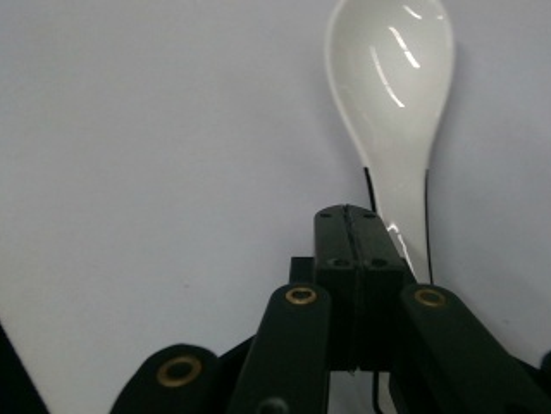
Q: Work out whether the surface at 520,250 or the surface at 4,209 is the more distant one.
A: The surface at 4,209
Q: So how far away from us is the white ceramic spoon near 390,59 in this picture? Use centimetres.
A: ~11.4 centimetres
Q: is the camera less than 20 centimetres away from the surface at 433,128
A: Yep
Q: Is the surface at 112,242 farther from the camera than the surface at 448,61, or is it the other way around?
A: The surface at 112,242
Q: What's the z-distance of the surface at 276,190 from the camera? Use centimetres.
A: ~12.7 centimetres
